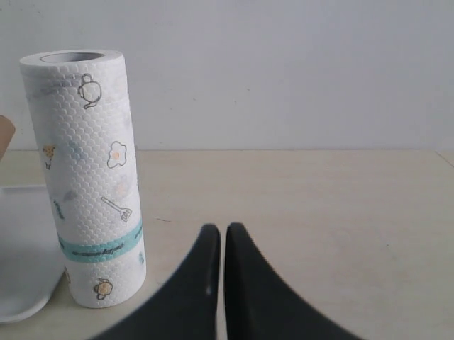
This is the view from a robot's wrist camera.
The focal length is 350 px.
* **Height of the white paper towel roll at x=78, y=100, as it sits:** 25 centimetres
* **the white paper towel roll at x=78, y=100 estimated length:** 26 centimetres
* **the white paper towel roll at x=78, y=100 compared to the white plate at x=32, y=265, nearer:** the white paper towel roll
